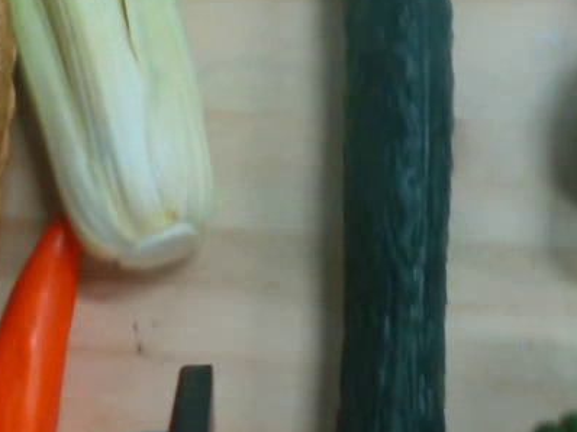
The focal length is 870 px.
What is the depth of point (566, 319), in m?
0.312
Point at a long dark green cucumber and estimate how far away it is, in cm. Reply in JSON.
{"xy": [399, 10], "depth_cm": 30.4}
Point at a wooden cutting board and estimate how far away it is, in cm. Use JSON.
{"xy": [561, 299], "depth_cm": 31.4}
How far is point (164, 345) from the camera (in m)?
0.325
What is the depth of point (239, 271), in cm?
32.9
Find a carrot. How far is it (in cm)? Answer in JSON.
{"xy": [10, 426], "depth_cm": 30.0}
